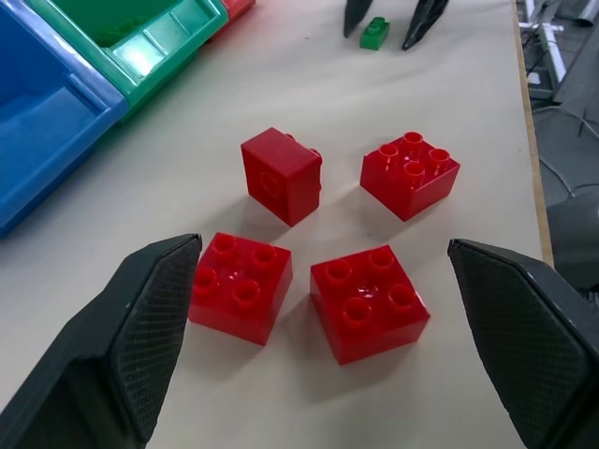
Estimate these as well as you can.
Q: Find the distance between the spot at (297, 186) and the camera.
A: 15.9 centimetres
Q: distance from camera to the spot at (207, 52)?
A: 28.8 centimetres
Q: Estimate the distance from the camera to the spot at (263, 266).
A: 13.1 centimetres
